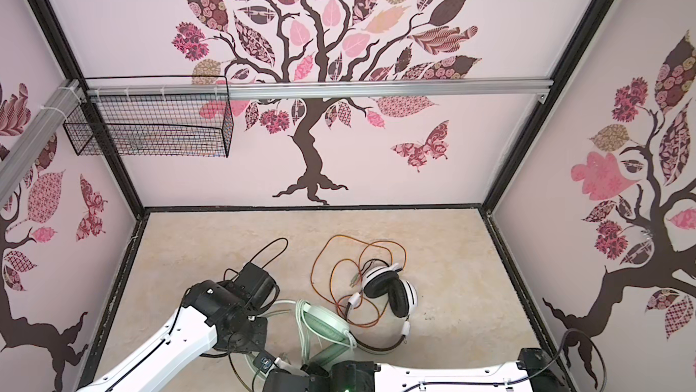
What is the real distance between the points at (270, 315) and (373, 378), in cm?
33.3
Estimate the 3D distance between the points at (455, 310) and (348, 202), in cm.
48.4
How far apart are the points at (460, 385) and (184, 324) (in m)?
0.363
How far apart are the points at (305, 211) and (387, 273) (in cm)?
39.1
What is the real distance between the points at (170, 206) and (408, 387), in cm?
104.1
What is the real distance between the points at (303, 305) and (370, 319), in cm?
28.6
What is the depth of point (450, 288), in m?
1.044
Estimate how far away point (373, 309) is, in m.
0.998
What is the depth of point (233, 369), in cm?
49.8
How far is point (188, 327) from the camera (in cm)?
50.2
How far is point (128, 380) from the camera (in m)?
0.441
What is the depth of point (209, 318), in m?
0.513
